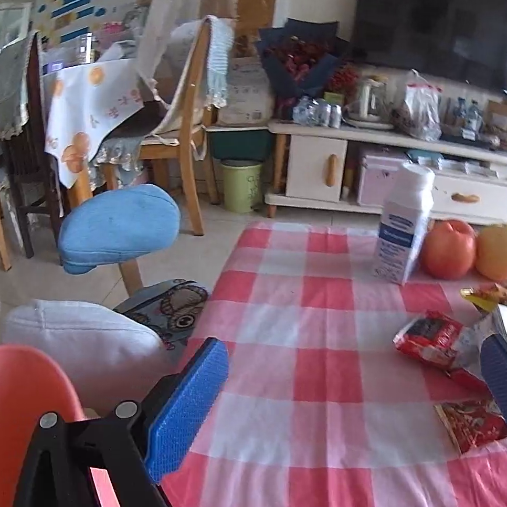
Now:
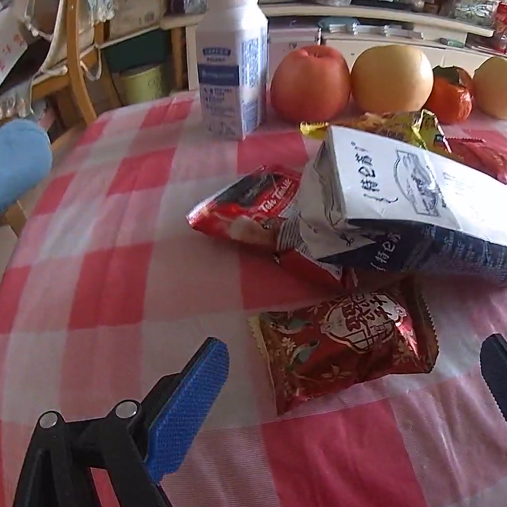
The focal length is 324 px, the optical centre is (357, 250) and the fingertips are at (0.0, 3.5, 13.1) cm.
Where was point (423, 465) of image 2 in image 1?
out of view
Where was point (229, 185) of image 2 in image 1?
[412, 321]
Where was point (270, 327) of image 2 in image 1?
[452, 410]
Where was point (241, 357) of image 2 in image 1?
[432, 426]
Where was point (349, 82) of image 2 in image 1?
[475, 252]
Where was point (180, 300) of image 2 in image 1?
[387, 392]
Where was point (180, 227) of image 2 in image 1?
[377, 345]
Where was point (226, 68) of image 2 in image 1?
[405, 234]
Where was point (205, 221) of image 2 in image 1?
[405, 345]
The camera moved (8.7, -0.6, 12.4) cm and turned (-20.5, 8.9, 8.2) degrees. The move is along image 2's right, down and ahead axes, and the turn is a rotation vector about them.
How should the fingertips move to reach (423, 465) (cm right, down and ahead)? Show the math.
In image 1: out of view, so can't triangulate
Depth ≈ 11.1 cm
Right of the camera ≈ 2.8 cm
Down from the camera ≈ 9.0 cm
Offset = (right, down, depth) - fingertips = (2.8, 9.0, 11.1) - (0.0, 3.5, 13.1) = (2.8, 5.5, -2.0) cm
If I closed now, would that point be between the fingertips? no
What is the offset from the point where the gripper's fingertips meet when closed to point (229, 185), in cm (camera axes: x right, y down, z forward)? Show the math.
In image 1: (412, 321)
Lens distortion: too large to triangulate
Depth ≈ 21.3 cm
Right of the camera ≈ -9.0 cm
Down from the camera ≈ -4.6 cm
Offset = (right, down, depth) - fingertips = (-9.0, -4.6, 21.3) - (0.0, 3.5, 13.1) = (-9.0, -8.1, 8.2) cm
If I closed now, would that point be between the fingertips? no
